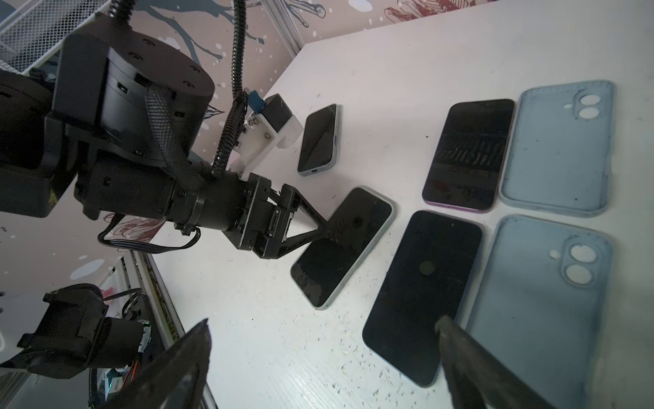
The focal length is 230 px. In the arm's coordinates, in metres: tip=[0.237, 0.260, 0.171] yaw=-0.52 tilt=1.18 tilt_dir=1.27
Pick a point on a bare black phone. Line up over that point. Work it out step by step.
Bare black phone: pixel (421, 294)
Spot straight below the gripper: (409, 366)
Error right in the picture ≈ 0.023 m
Error up in the picture ≈ 0.054 m
Picture right, in the arm's axes = (cos(yaw), sin(yaw)) = (cos(-0.52), sin(-0.52)) = (0.868, -0.497)
Picture up, in the arm's axes = (-sin(yaw), cos(yaw)) = (0.497, 0.868)
Move = error right · picture right + error up · picture up = 0.023 · (0.868, -0.497) + 0.054 · (0.497, 0.868) = (0.047, 0.035) m
Goal = tip + move = (0.237, 0.260) + (0.047, 0.035) = (0.284, 0.295) m
Length of the move = √(0.047² + 0.035²) = 0.059 m
Lined up before moving (within 0.02 m)? 0.059 ≥ 0.02, so no
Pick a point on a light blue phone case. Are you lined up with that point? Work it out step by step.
Light blue phone case: pixel (555, 178)
Spot straight below the gripper: (409, 366)
Error right in the picture ≈ 0.168 m
Error up in the picture ≈ 0.137 m
Picture right, in the arm's axes = (cos(yaw), sin(yaw)) = (cos(-0.52), sin(-0.52)) = (0.868, -0.497)
Picture up, in the arm's axes = (-sin(yaw), cos(yaw)) = (0.497, 0.868)
Move = error right · picture right + error up · picture up = 0.168 · (0.868, -0.497) + 0.137 · (0.497, 0.868) = (0.214, 0.035) m
Goal = tip + move = (0.237, 0.260) + (0.214, 0.035) = (0.451, 0.295) m
Length of the move = √(0.214² + 0.035²) = 0.217 m
Lined up (within 0.02 m)? 0.217 ≥ 0.02, so no
